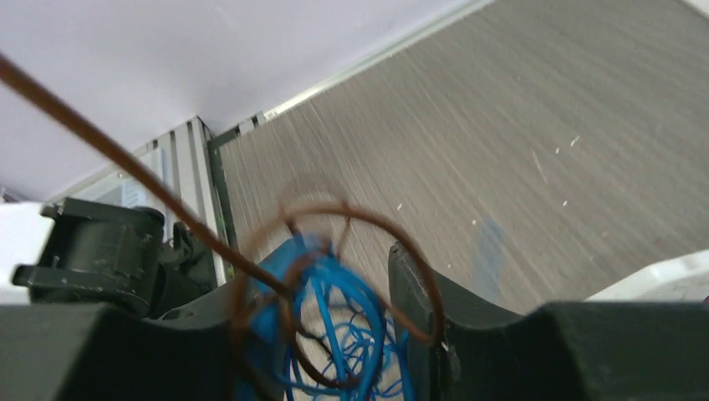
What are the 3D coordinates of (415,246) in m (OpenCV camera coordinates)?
(0.057, 0.036, 0.315)

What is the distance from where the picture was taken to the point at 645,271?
0.184 meters

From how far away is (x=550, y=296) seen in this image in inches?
10.25

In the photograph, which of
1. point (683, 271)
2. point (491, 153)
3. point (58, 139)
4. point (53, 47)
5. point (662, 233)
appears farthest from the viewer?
point (58, 139)

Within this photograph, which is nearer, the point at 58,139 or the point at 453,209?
the point at 453,209

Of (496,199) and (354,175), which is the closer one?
(496,199)

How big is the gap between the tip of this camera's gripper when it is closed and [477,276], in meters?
0.175

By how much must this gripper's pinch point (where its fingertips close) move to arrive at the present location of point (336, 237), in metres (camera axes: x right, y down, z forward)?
(-0.010, 0.013, 0.199)

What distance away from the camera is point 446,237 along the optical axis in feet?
1.021

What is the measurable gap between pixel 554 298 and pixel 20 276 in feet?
1.145

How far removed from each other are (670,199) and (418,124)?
8.83 inches

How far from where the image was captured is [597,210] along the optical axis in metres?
0.283

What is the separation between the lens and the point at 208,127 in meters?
0.557

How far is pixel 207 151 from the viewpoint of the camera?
507mm

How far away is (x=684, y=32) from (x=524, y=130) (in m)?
0.181

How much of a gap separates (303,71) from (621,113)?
1.335ft

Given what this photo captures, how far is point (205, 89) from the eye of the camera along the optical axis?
0.517 metres

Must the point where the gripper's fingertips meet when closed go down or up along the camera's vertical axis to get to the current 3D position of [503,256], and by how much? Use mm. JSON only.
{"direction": "down", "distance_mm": 23}

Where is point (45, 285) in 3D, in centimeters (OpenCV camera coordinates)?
(-18.3, 4.8, 21.4)

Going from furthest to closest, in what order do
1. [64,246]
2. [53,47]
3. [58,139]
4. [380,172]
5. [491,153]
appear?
[58,139] > [53,47] > [380,172] > [491,153] > [64,246]

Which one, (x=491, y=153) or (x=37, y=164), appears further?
(x=37, y=164)

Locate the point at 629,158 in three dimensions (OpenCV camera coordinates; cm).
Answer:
(23.2, -3.9, 29.6)

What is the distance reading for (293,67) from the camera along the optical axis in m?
0.540

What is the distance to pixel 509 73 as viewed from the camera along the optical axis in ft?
1.278

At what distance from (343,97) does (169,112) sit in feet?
0.857

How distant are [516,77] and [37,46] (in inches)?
21.17

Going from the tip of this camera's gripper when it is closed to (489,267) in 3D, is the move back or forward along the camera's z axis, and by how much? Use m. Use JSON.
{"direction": "forward", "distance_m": 0.136}
